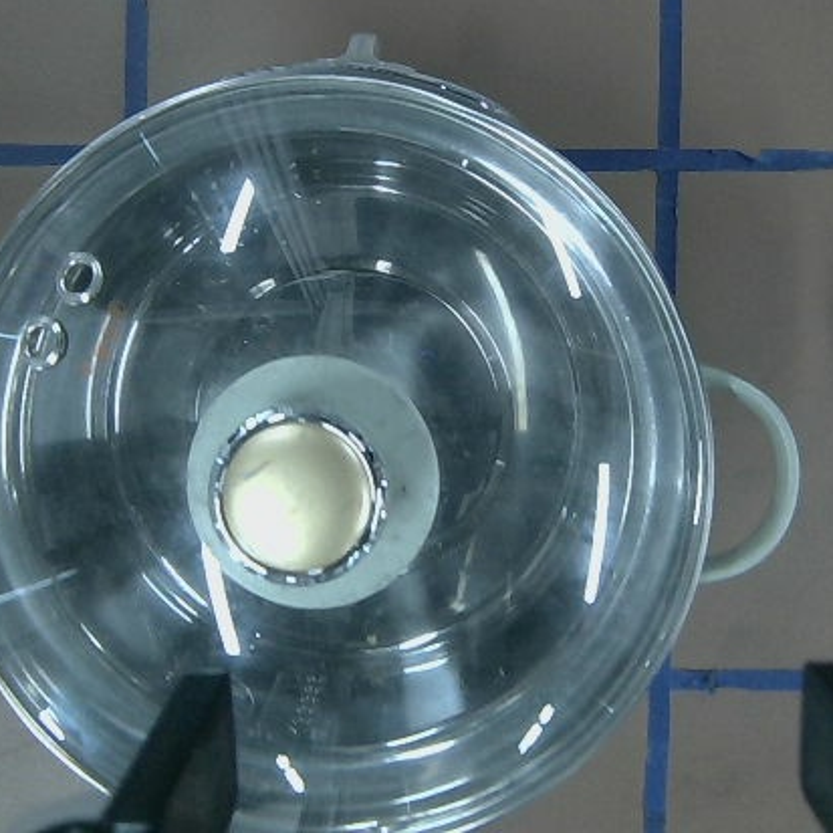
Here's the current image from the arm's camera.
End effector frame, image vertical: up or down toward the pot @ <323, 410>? Up
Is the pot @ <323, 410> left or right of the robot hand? Left
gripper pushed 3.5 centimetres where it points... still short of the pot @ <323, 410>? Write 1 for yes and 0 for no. 1
